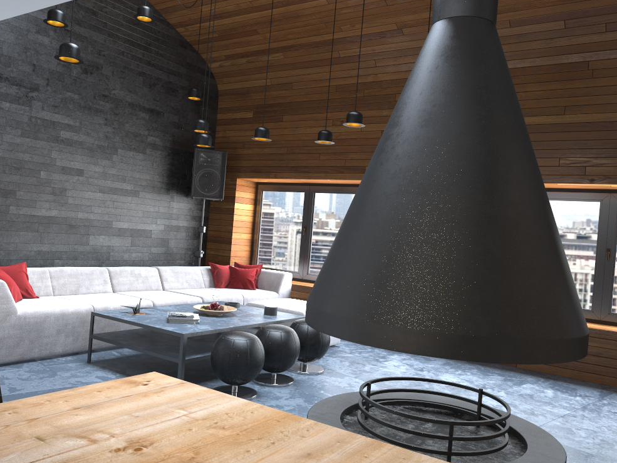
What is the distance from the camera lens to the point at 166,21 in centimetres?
756

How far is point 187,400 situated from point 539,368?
198 inches

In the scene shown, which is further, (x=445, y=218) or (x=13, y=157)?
(x=13, y=157)

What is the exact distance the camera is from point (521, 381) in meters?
5.26

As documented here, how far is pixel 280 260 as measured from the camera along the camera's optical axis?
826 centimetres

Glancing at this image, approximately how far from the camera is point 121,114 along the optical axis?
23.2 ft

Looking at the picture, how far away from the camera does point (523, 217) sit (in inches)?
81.7

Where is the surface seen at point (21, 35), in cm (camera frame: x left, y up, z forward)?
(307, 210, 597)

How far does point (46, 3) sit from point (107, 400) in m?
2.07

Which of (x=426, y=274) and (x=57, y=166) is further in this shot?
(x=57, y=166)

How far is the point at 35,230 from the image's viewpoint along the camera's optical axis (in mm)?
6231

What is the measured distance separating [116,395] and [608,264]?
5613 millimetres

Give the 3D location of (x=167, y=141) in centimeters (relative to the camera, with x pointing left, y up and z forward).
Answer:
(195, 125, 771)

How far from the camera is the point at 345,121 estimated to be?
719 cm

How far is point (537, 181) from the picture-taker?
7.24ft

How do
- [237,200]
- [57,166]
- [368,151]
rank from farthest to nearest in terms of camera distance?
[237,200]
[368,151]
[57,166]

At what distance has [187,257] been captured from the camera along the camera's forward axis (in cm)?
816

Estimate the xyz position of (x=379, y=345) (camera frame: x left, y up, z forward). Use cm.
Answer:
(-25, -41, 198)

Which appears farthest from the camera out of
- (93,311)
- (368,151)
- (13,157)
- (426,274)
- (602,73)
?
(368,151)

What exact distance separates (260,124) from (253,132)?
16 cm

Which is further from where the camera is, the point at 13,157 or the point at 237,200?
the point at 237,200

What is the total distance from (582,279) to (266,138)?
3.69 meters

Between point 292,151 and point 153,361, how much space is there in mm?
3729
